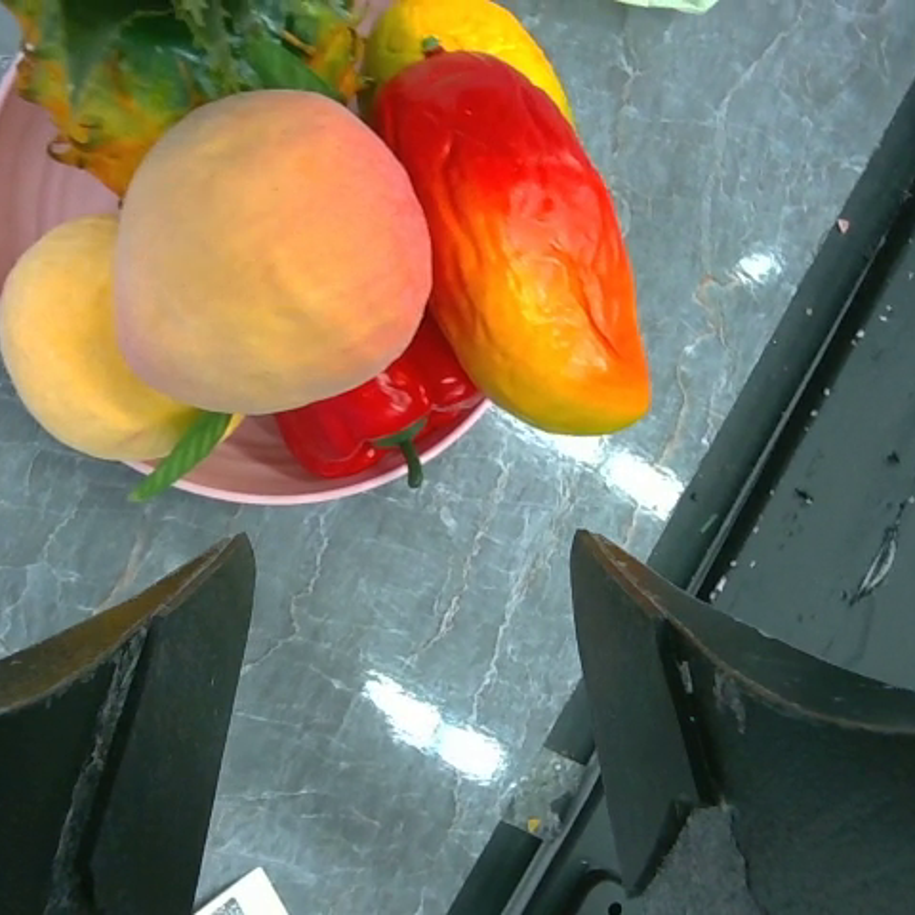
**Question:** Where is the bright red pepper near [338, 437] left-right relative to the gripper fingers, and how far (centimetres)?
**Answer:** left 2.3 centimetres

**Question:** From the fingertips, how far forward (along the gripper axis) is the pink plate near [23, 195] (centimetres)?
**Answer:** 15.4 centimetres

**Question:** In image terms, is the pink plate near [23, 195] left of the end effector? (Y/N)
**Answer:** Y

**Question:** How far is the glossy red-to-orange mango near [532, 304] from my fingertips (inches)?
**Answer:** 3.0 inches

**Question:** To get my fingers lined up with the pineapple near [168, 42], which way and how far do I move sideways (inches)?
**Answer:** left 2.3 inches

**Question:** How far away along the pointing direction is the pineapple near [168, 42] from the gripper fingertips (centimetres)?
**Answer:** 11.0 centimetres

